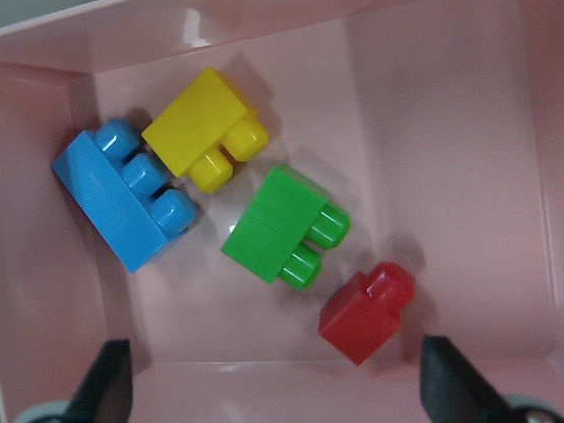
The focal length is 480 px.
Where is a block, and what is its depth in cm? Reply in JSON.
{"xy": [116, 182], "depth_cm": 31.7}
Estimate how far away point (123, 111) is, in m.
0.345
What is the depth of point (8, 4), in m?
0.367
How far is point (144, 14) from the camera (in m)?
0.247
